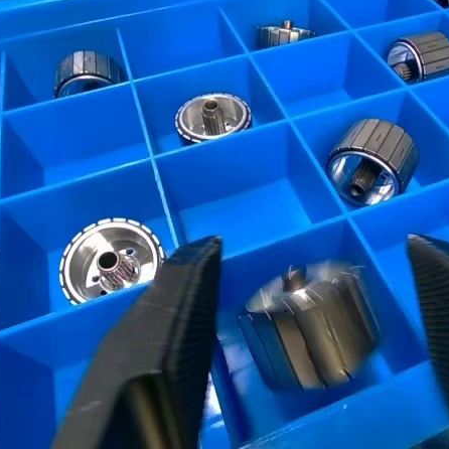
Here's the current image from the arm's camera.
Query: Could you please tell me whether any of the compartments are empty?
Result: Yes, some of the compartments are empty.
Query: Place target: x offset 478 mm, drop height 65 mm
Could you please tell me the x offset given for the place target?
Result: 478 mm
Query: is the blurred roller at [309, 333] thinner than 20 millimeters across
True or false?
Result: false
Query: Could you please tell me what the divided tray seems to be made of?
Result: It seems to be made of plastic.
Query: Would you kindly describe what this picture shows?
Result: Several shiny, ridged cylindrical parts sit in separate compartments of a blue divided tray, with dark gripper fingers reaching in from the bottom and right edges.
